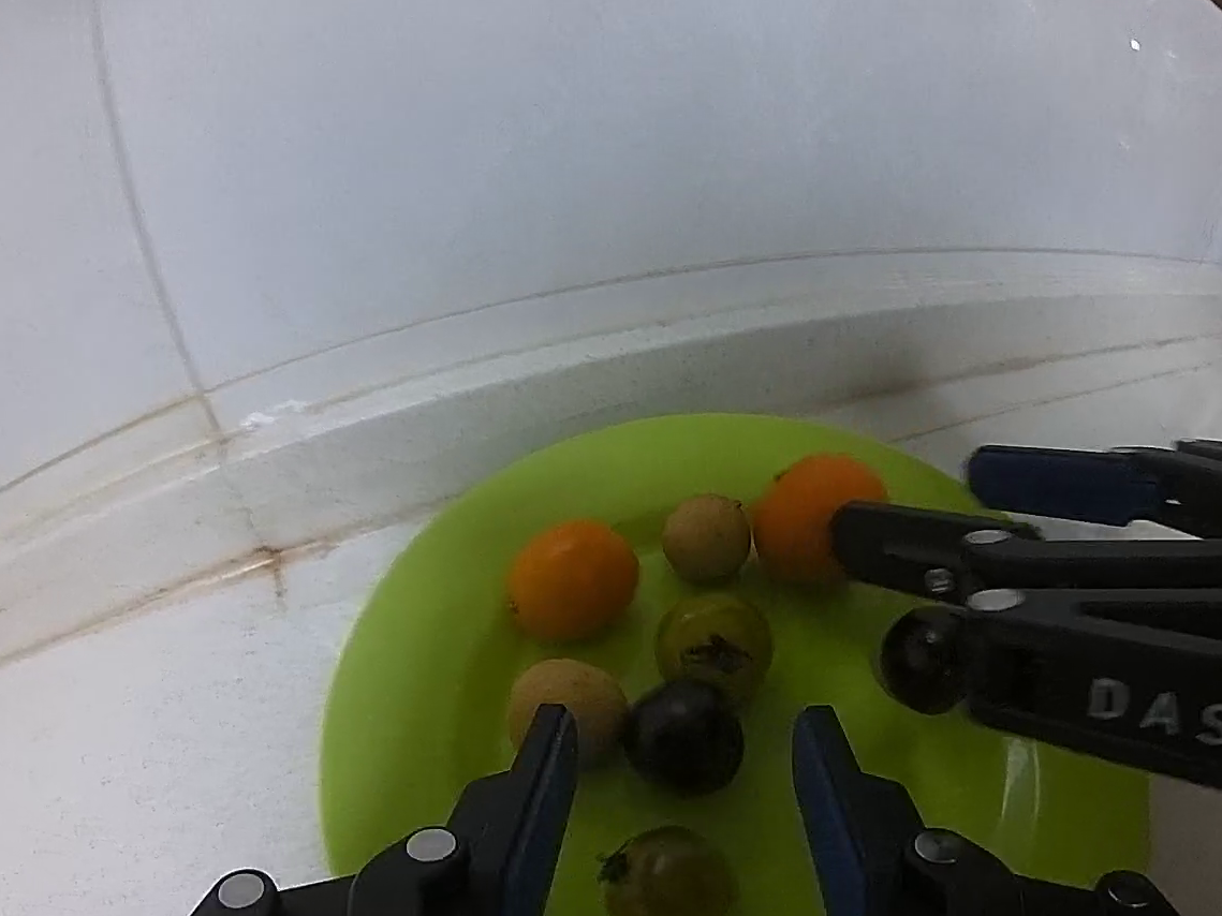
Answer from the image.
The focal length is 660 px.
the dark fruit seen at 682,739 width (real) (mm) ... 25
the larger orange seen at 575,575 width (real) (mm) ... 36
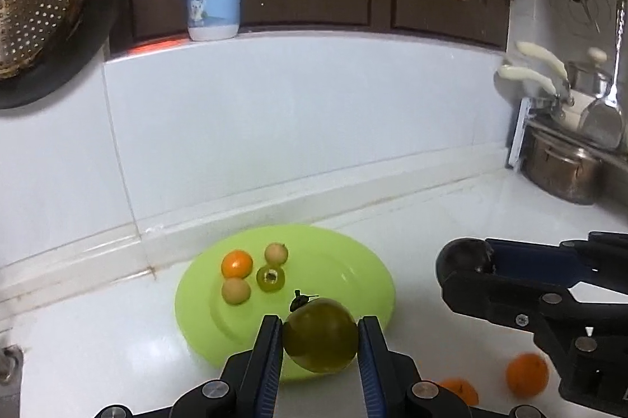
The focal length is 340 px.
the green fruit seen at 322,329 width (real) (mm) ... 26
